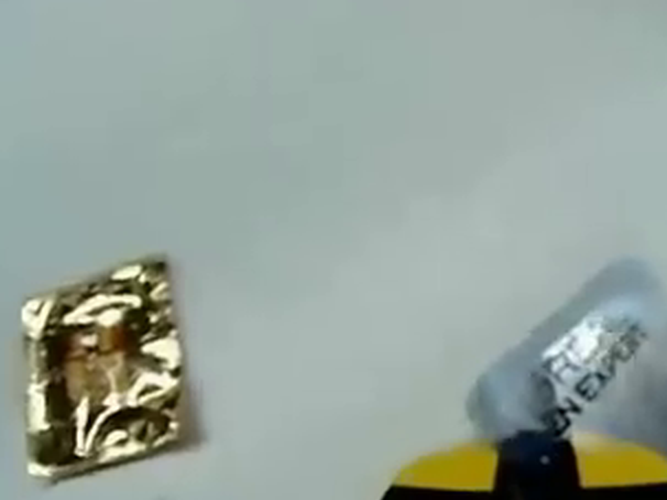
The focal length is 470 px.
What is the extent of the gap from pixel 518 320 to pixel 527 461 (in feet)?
0.185

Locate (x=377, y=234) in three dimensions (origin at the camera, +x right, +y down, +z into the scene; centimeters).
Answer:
(1.6, -0.5, 16.7)

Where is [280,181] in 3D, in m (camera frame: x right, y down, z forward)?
(-0.021, -0.026, 0.181)

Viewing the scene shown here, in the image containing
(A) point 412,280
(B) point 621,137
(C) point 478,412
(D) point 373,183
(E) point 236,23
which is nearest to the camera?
(C) point 478,412

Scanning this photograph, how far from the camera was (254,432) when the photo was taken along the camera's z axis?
0.412 ft

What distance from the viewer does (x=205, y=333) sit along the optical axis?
14.4 centimetres

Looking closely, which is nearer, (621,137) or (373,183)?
(373,183)

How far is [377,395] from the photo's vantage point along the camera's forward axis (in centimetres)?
13.1

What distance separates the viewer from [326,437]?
125 mm

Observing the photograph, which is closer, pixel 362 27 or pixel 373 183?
pixel 373 183

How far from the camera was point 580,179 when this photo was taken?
188 millimetres

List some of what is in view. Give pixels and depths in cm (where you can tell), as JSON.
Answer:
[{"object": "bench", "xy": [320, 73], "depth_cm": 22.6}, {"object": "gold sachet", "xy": [106, 366]}]

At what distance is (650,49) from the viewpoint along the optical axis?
0.292 metres

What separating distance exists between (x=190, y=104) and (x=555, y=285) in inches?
7.07

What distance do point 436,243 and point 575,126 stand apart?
11.6cm

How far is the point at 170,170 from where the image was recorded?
0.184 meters

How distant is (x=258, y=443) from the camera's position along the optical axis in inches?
4.87

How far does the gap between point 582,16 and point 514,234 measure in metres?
0.267
